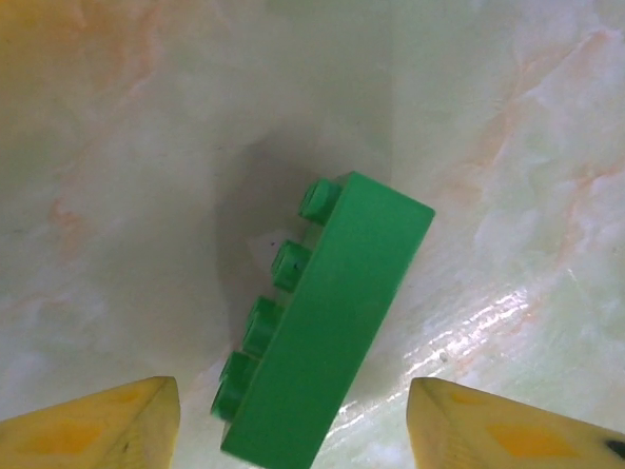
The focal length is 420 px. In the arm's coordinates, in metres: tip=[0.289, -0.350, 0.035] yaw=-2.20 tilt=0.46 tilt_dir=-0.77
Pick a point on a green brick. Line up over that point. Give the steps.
Green brick: pixel (284, 385)
Where the gripper would land: (292, 371)
Gap right in the image ≈ -0.003 m
Gap up in the image ≈ 0.000 m
Image right, in the arm's axes = (cos(yaw), sin(yaw)) = (cos(-2.20), sin(-2.20)) = (-0.589, -0.808)
Image up, in the arm's axes = (-sin(yaw), cos(yaw)) = (0.808, -0.589)
Move = gap right × image right + gap up × image up = -0.003 × (-0.589, -0.808) + 0.000 × (0.808, -0.589) = (0.002, 0.002) m
Target = tip + move = (0.289, -0.350) + (0.002, 0.002) = (0.291, -0.348) m
Distance to move = √(0.002² + 0.002²) = 0.003 m
Lined up before the move (within 0.02 m)? 0.003 < 0.02, so yes
